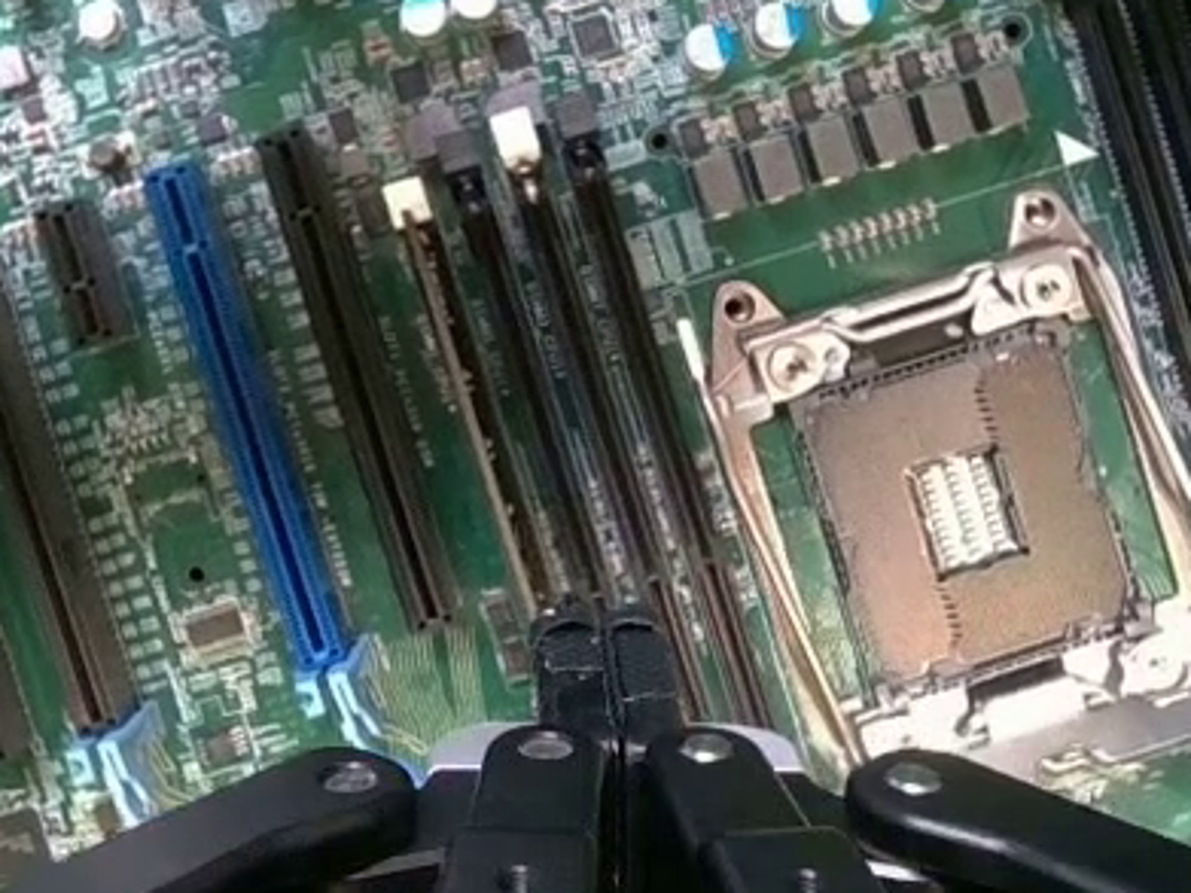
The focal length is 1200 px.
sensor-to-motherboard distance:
21.6 cm
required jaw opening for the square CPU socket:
4.8 cm
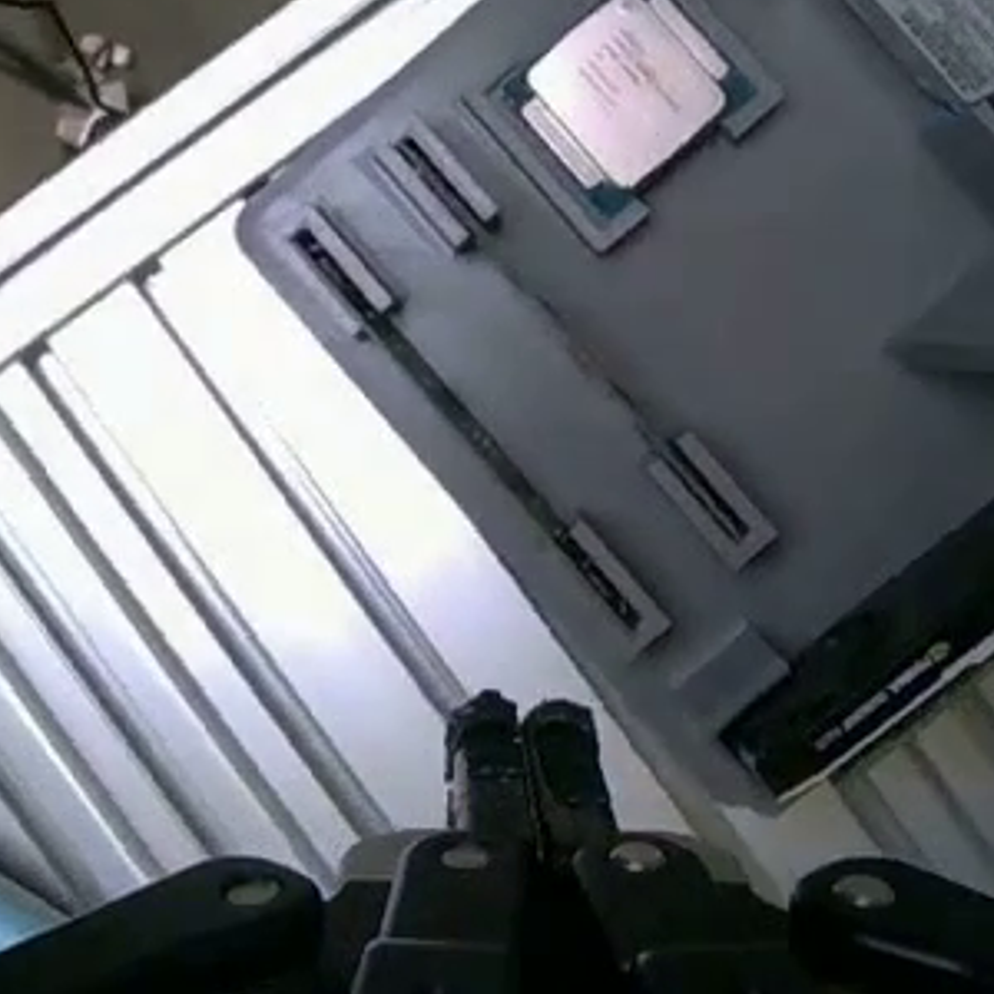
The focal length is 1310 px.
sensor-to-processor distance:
33.9 cm
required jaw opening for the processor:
4.8 cm
